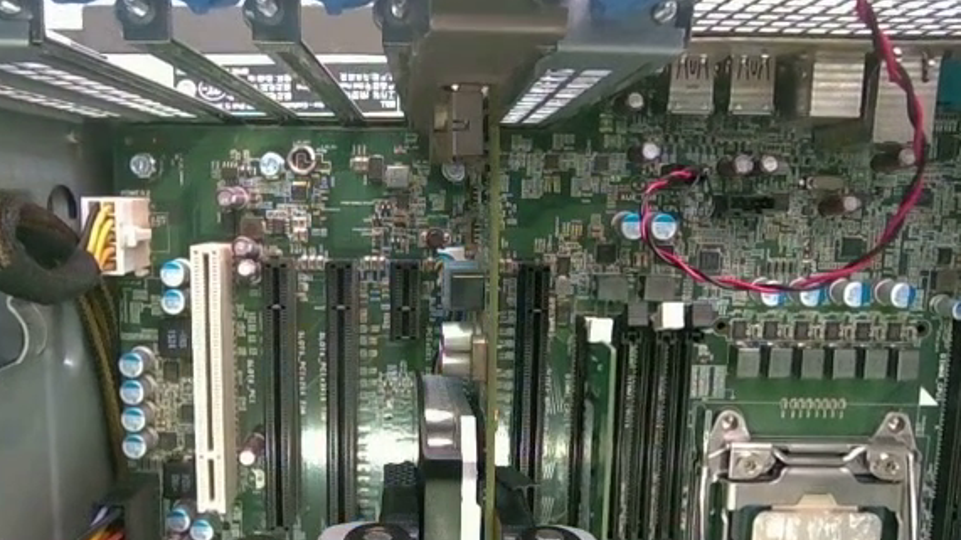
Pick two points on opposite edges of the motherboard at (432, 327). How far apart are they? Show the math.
Actual span ≈ 27.5 cm
Endpoints: (120, 298), (946, 376)
Span in pixels = sqrt((946 - 120)^2 + (376 - 298)^2) = 830 px
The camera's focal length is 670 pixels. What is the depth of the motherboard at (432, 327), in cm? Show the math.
Depth = focal length * actual span / span in pixels = 670 * 27.5 / 830 = 22.2 cm
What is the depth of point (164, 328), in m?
0.217
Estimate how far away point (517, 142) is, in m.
0.211
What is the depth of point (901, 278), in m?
0.214
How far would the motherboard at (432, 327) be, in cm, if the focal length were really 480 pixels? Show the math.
Depth = focal length * actual span / span in pixels = 480 * 27.5 / 830 = 15.9 cm
